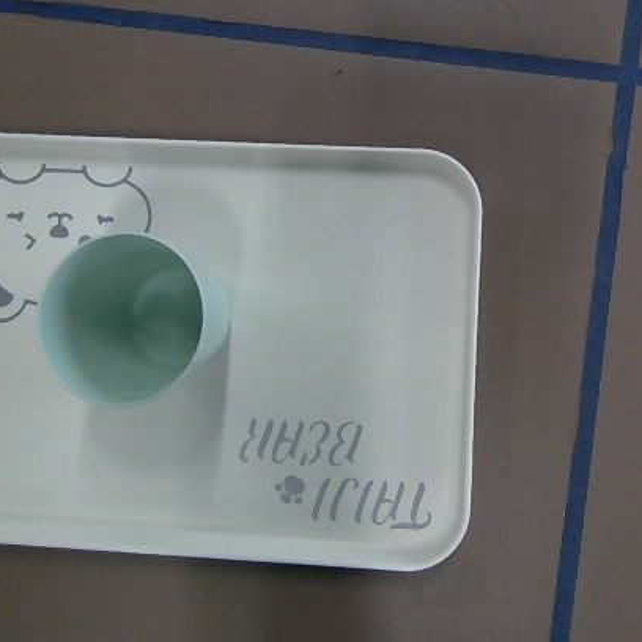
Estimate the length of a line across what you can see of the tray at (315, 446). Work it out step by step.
Actual span ≈ 22.4 cm
Edges: (181, 554), (203, 143)
Apparent span = √((203 − 181)² + (554 − 143)²) = 412 px
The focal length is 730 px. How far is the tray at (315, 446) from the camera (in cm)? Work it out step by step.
Depth = focal length × actual span ÷ apparent span = 730 × 22.4 ÷ 412 = 39.7 cm
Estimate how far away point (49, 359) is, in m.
0.325
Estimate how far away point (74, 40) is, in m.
0.418
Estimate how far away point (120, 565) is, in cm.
39.7
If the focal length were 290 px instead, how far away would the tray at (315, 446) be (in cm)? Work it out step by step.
Depth = focal length × actual span ÷ apparent span = 290 × 22.4 ÷ 412 = 15.8 cm
